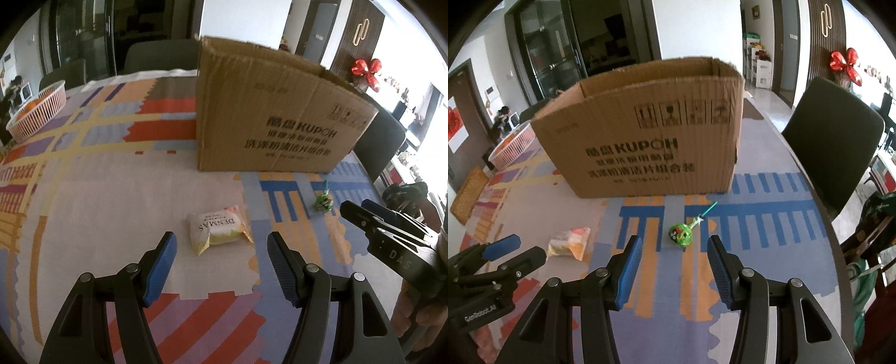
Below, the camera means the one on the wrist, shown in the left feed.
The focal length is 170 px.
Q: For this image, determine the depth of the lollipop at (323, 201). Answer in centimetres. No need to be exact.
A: 20
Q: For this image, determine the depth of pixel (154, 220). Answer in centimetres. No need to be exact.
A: 18
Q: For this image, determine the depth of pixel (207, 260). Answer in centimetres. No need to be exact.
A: 16
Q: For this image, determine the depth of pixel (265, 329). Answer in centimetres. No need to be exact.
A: 13
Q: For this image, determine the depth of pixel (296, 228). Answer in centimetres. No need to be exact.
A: 19
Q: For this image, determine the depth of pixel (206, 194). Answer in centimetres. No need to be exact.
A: 21
